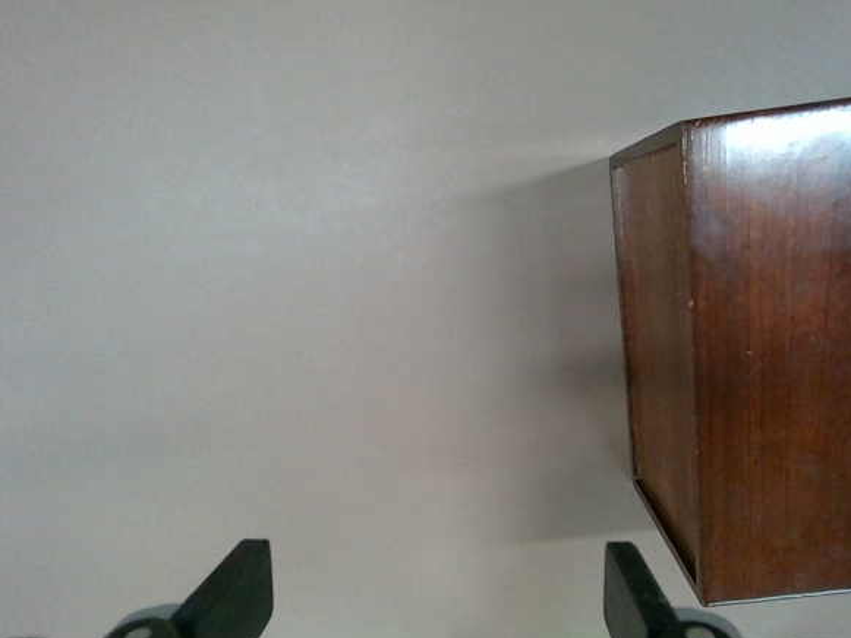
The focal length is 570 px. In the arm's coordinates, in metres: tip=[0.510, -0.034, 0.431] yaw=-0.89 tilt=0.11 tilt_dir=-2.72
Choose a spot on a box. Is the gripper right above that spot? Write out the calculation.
Box: at (777, 230)
Where the gripper would land: (475, 334)
Error right in the image ≈ 0.199 m
Error up in the image ≈ 0.098 m
Image right, in the arm's axes = (cos(yaw), sin(yaw)) = (cos(-0.89), sin(-0.89)) = (0.629, -0.777)
Image up, in the arm's axes = (-sin(yaw), cos(yaw)) = (0.777, 0.629)
Move = error right × image right + error up × image up = 0.199 × (0.629, -0.777) + 0.098 × (0.777, 0.629) = (0.201, -0.093) m
Target = tip + move = (0.510, -0.034) + (0.201, -0.093) = (0.711, -0.127) m
Length of the move = √(0.201² + (-0.093)²) = 0.221 m
Lined up (within 0.02 m)? 0.221 ≥ 0.02, so no
